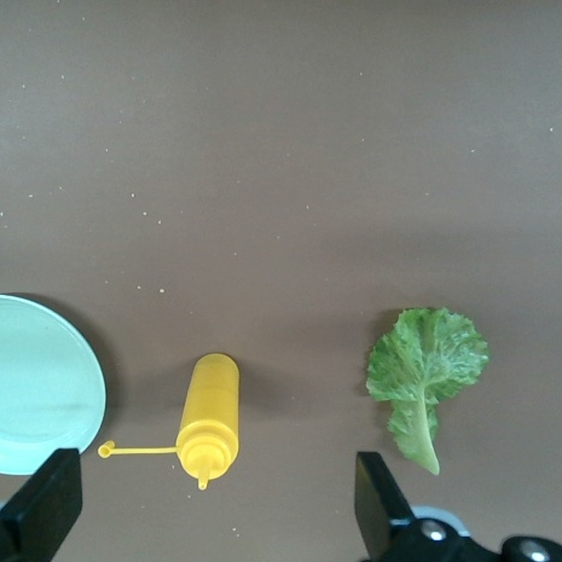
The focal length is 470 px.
Input: If a tracker's offset is estimated x minus true x (rightward positive), and it put the estimate on the yellow squeeze bottle seen at (208, 410) when the truth was the green lettuce leaf, is the offset negative or positive? Return JSON.
Output: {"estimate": "negative"}
Input: Hit the green lettuce leaf sideways toward the farthest side edge of the frame. Which way is that, right or left? Return JSON.
Output: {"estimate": "left"}
